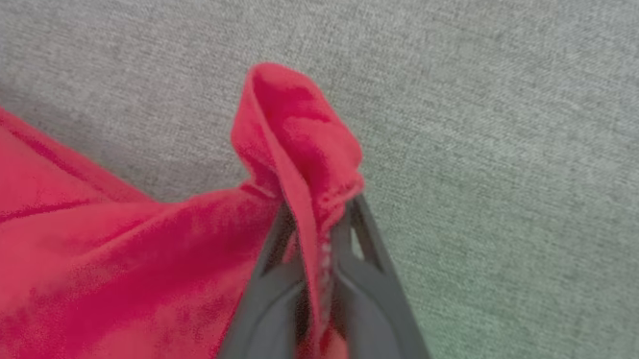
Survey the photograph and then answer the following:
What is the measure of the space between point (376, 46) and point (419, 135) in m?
0.03

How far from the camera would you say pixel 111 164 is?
142 mm

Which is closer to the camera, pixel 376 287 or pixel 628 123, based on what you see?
pixel 376 287

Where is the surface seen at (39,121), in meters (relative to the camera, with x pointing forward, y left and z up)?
(0.143, 0.086, 0.018)

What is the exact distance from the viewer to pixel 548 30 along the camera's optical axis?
0.496 feet

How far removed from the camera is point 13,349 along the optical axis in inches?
4.58

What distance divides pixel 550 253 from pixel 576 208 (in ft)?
0.05

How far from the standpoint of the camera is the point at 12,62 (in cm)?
14.4

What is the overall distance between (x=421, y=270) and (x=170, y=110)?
3.47 inches

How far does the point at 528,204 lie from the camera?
144mm

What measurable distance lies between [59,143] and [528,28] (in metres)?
0.15

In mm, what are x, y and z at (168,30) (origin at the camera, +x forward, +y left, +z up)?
(146, 48, 47)

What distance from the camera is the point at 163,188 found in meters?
0.14

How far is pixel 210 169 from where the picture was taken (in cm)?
14.2

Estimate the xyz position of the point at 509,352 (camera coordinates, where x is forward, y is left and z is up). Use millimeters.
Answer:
(141, -53, -48)

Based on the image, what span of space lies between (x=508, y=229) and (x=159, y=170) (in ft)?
0.34

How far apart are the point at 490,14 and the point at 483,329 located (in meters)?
0.10

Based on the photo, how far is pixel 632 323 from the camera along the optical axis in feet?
0.47

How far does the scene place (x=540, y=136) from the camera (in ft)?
0.48

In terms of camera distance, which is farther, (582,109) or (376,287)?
(582,109)
